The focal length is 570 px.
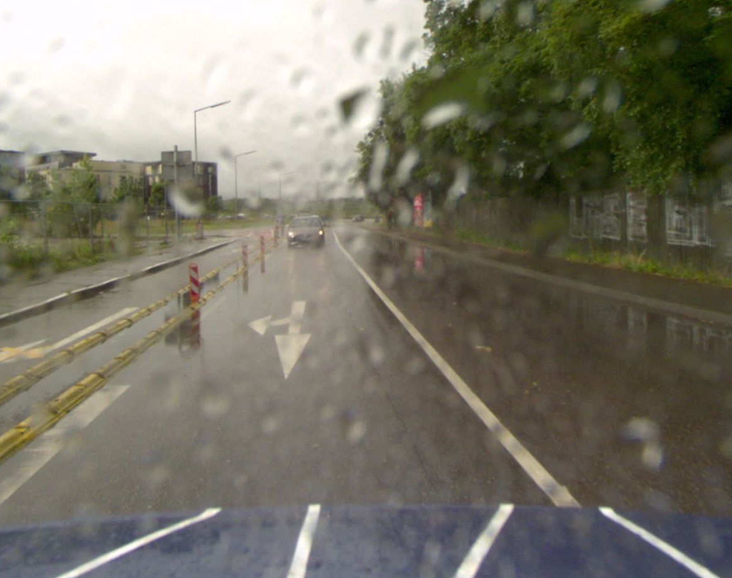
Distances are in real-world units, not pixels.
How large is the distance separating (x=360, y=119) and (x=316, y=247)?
918 inches

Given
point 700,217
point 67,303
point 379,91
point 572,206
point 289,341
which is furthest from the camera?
point 379,91

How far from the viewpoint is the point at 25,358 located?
7.04 metres

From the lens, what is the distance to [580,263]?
16188mm

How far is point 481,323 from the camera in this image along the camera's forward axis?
910cm

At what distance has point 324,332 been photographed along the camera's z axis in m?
8.14

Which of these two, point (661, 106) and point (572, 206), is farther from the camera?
point (572, 206)

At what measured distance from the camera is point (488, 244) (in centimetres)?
2368

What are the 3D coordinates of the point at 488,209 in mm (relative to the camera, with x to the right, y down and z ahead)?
(5518, -3754, 26574)

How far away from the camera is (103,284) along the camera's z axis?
44.5 feet

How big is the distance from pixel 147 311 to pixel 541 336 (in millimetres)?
6881

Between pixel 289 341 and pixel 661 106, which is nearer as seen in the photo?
pixel 289 341

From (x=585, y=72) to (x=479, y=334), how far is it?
9.19 m

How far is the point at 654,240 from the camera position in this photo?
13929 millimetres

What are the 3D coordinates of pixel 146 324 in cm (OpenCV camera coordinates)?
(-363, 56, 918)

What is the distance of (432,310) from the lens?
10.1 metres

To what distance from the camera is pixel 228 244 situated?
3149 cm

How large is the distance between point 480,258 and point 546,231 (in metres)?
2.77

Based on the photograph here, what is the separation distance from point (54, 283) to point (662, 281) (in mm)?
14135

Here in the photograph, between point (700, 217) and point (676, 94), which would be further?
point (700, 217)

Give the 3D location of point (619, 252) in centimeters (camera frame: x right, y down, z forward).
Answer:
(649, -103, 1544)

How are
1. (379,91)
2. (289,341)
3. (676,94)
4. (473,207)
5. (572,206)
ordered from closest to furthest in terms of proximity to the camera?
(289,341) → (676,94) → (572,206) → (473,207) → (379,91)

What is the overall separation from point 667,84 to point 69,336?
10.0 m
